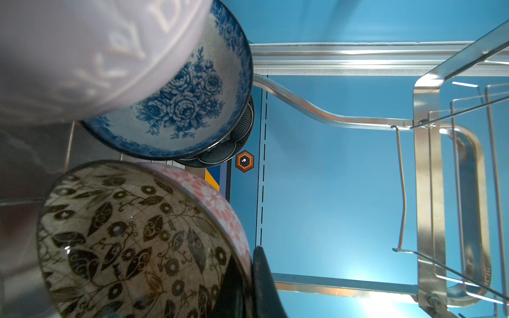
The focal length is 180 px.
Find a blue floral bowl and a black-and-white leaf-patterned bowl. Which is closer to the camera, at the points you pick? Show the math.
Blue floral bowl: pixel (181, 120), depth ≈ 15.9 cm
Black-and-white leaf-patterned bowl: pixel (223, 151), depth ≈ 21.1 cm
Compare the depths: 15.9 < 21.1
Closer: blue floral bowl
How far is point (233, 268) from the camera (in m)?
0.077
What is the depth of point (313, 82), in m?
0.404
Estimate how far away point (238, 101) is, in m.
0.137
